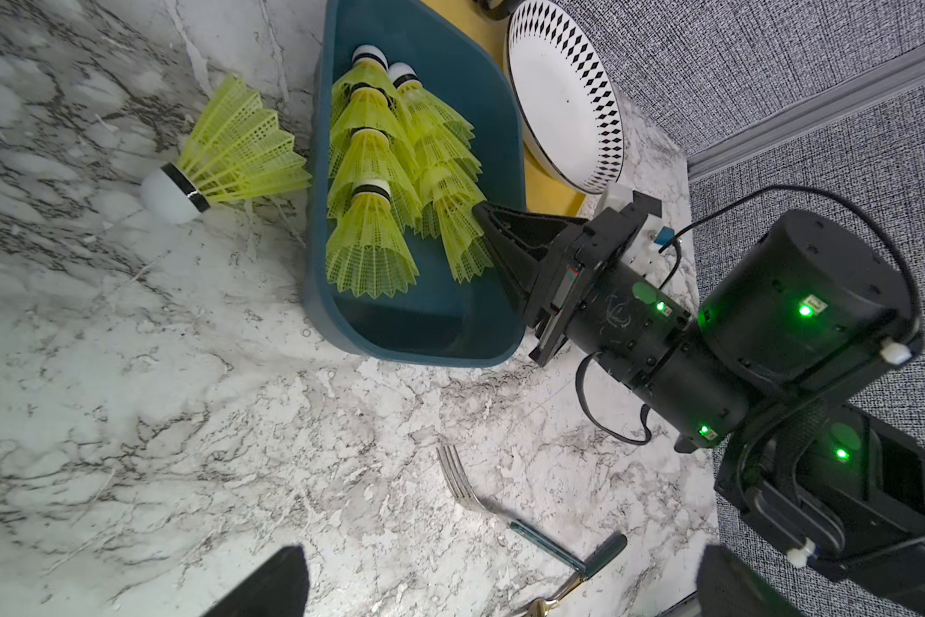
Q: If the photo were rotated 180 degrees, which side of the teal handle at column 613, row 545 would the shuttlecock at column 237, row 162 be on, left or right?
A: Right.
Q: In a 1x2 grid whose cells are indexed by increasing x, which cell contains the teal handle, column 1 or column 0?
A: Column 1.
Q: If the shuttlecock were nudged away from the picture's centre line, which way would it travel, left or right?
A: Left.
